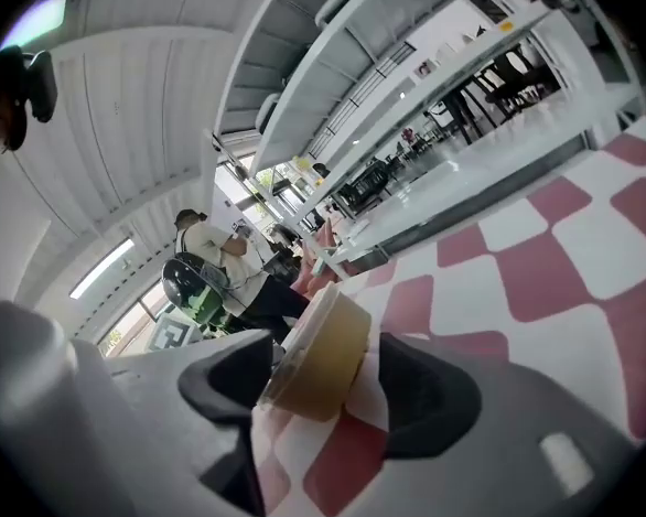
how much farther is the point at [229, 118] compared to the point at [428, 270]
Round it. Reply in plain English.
The point at [229, 118] sits 65 centimeters further back.
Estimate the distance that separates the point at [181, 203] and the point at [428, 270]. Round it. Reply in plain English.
Around 376 centimeters, point to point.
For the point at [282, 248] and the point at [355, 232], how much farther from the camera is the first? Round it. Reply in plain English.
The gap is 369 centimeters.
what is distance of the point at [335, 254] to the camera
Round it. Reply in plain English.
Close to 114 centimeters.
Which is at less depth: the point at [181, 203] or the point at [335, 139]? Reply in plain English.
The point at [181, 203] is nearer.
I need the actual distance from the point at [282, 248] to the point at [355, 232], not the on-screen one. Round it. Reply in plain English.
Roughly 395 centimeters in a straight line.
